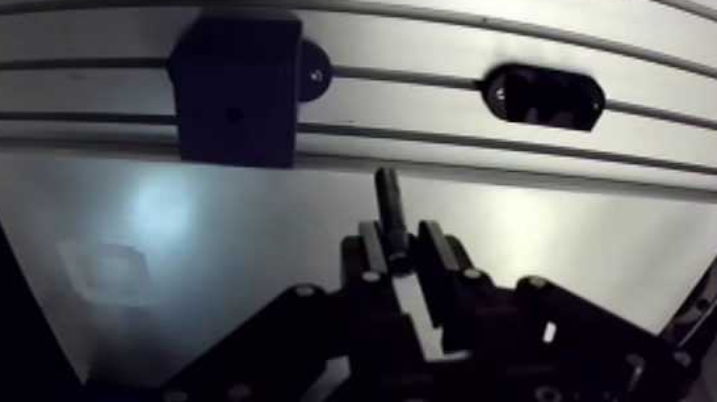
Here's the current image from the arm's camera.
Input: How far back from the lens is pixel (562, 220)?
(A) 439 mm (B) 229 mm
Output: A
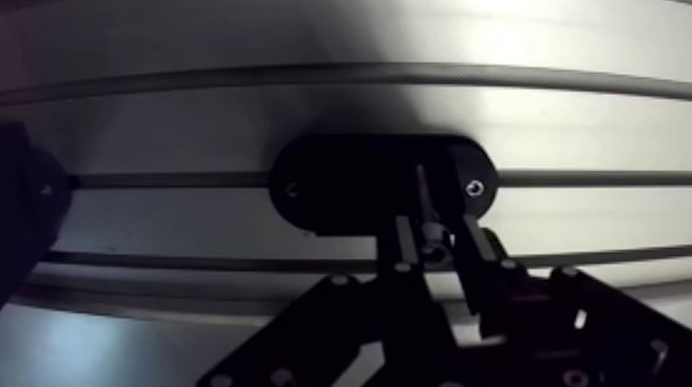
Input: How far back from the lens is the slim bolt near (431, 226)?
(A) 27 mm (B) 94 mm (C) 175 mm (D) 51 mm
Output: C
